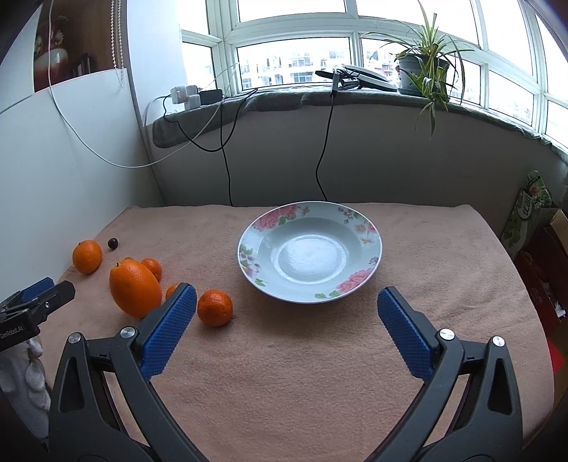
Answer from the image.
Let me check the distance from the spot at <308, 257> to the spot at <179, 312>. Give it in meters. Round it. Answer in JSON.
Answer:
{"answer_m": 0.21}
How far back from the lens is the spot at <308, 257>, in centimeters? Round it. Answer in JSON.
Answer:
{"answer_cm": 29}
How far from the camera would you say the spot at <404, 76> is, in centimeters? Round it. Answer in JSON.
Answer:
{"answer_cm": 40}
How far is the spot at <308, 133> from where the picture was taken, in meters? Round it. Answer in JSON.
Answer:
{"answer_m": 0.45}
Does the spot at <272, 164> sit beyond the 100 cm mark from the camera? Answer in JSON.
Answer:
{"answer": false}
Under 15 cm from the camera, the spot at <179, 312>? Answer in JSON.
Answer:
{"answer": true}
